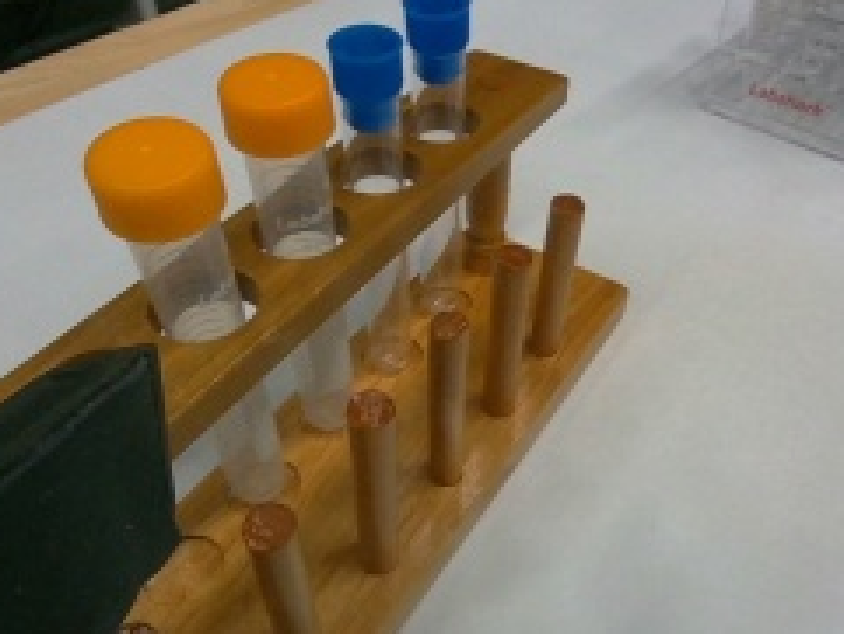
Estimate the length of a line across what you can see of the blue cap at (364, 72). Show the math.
Actual size ≈ 2.2 cm
Endpoints: (364, 26), (364, 127)
Apparent size = 127 - 26 = 101 px
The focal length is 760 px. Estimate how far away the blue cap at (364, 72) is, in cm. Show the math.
Distance from the camera = focal length × actual size / apparent size = 760 × 2.2 / 101 = 16.6 cm
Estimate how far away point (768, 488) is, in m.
0.230
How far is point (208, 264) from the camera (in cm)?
13.6
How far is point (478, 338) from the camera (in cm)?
25.2
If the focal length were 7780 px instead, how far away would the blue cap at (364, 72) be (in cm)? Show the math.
Distance from the camera = focal length × actual size / apparent size = 7780 × 2.2 / 101 = 169.5 cm
